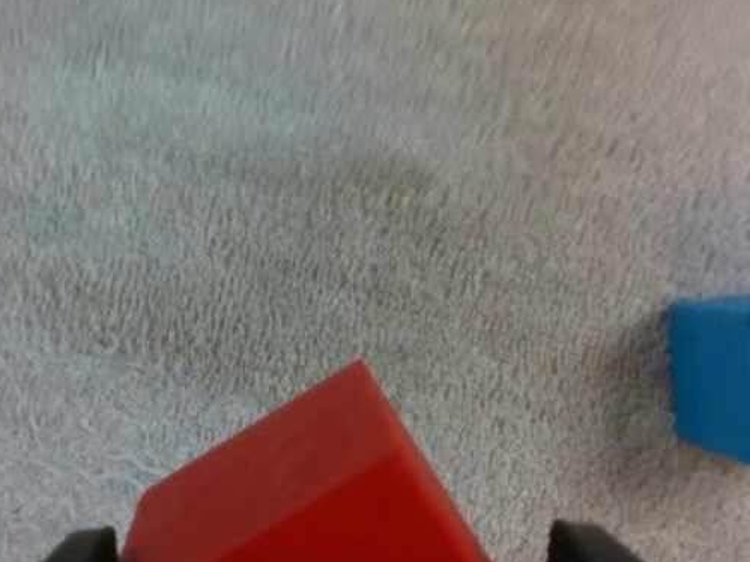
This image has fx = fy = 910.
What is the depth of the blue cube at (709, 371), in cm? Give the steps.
Actual size ≈ 3.8 cm
Edges: (709, 301), (709, 448)
Apparent size = 448 − 301 = 147 px
Depth = focal length × actual size / apparent size = 910 × 3.8 / 147 = 23.5 cm
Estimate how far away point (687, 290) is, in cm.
25.4
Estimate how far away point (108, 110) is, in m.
0.231
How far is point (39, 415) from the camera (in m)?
0.240
